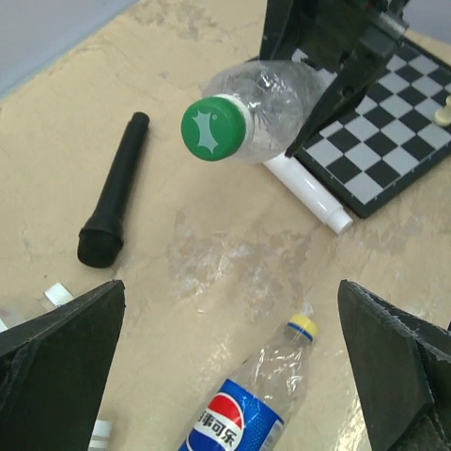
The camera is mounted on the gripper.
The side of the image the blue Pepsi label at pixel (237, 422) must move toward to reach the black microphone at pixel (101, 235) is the left.
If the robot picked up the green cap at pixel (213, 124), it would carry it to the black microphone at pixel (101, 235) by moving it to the left in the frame.
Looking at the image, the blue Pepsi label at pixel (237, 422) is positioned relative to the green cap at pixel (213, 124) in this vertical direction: down.
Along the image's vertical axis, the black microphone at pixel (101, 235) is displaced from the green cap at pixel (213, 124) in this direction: down.
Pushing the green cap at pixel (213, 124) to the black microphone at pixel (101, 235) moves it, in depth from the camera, farther
